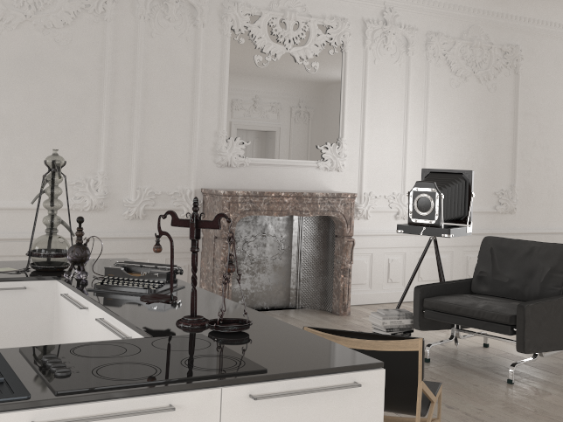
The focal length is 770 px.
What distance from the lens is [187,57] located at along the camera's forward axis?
7.37m

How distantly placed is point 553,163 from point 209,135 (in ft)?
15.8

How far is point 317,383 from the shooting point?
2.40 m

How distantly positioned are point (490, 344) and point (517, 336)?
4.48 feet

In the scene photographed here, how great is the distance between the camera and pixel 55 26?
673cm

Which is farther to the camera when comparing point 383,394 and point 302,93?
point 302,93

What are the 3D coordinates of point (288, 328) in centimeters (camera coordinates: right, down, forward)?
(3, 44, 299)

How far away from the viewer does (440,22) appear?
885 cm

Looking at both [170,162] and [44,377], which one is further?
[170,162]

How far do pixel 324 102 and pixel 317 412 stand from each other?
6028mm

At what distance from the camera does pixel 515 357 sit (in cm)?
644

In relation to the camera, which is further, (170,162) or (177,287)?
(170,162)

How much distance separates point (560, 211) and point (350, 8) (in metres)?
4.03

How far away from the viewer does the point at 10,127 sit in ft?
21.8

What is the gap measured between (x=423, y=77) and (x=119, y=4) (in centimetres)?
362

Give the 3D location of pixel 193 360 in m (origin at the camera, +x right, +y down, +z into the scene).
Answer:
(-0.27, 0.46, 2.43)

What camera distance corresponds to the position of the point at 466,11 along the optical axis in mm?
9002

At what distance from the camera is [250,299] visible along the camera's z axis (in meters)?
8.03

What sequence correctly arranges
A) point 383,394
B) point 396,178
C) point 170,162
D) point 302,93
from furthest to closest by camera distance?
point 396,178 > point 302,93 > point 170,162 > point 383,394

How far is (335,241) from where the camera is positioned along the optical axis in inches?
314

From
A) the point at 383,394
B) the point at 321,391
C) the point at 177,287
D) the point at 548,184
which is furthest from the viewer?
the point at 548,184

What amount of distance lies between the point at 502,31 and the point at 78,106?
5.30 meters

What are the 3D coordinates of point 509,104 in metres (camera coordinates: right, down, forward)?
(2.82, -1.32, 9.46)
